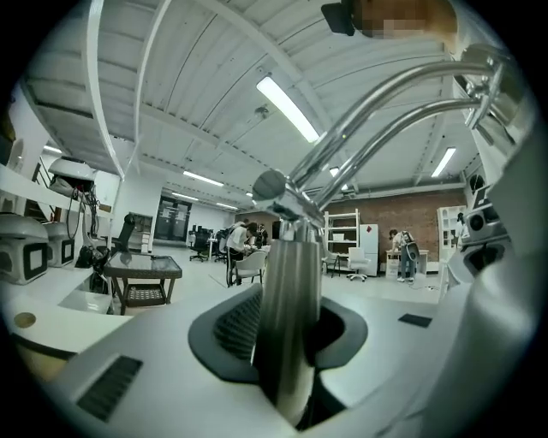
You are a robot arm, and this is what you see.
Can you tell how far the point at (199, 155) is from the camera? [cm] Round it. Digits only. 285
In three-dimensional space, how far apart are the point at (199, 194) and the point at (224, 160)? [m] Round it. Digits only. 2.55
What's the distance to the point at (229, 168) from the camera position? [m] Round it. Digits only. 3.51
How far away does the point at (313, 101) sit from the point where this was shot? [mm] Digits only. 1249
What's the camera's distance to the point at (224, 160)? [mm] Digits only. 3084
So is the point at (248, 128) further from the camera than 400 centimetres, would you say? No.
